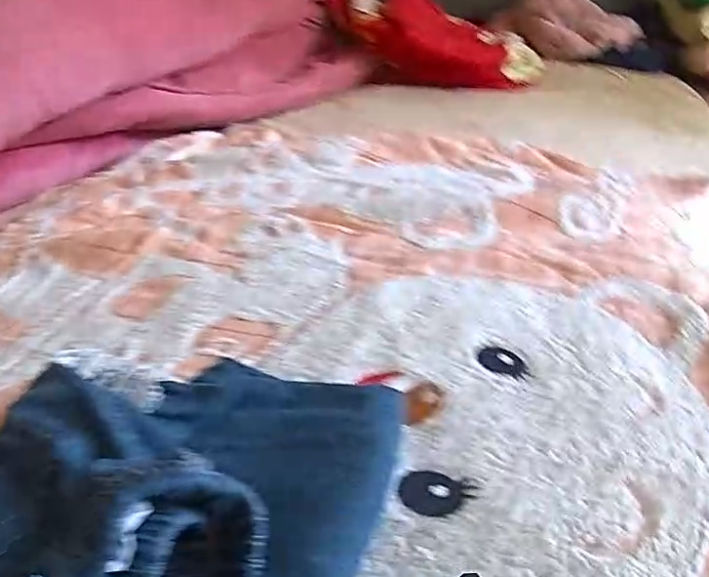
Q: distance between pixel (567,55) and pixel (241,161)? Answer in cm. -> Roughly 122.4 cm.
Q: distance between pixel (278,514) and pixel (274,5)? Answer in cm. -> Roughly 101.2 cm.
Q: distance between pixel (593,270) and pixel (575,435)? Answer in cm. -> Roughly 18.9 cm.
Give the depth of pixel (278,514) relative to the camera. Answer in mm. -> Roughly 217 mm.
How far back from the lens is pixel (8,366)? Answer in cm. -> Roughly 34.3 cm.
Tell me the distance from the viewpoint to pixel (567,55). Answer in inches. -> Roughly 58.6 in.
